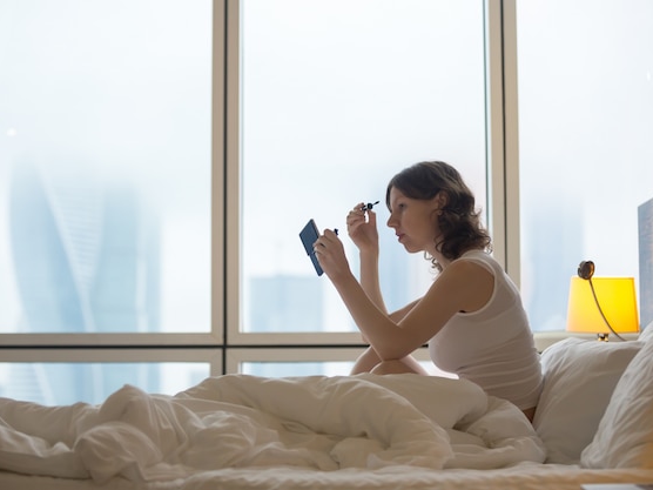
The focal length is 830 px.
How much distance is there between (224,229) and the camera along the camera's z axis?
381 centimetres

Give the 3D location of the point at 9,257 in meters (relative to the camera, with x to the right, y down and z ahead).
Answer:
(-1.49, 0.06, 3.91)

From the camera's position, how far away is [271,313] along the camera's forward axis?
3.84 m

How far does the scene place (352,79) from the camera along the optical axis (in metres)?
3.92

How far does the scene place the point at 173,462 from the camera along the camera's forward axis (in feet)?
4.57

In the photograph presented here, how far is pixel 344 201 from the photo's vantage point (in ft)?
12.8

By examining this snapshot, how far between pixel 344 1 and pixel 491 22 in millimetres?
692

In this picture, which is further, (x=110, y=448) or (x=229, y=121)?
(x=229, y=121)

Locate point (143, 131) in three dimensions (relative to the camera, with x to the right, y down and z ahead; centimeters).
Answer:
(-86, -54, 392)

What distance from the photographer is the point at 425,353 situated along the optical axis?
12.2 ft

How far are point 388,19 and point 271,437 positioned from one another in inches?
111

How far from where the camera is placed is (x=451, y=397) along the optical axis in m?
1.66

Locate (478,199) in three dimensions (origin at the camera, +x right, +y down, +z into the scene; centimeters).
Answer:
(71, -21, 386)

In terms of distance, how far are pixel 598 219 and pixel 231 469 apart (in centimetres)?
284

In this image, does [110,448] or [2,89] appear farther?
[2,89]

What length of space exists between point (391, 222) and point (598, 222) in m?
1.77

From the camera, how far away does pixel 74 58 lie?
13.0 feet

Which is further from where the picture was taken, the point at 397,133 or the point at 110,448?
the point at 397,133

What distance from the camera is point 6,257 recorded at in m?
3.91

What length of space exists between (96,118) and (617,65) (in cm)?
244

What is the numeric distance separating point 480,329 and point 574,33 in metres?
2.33
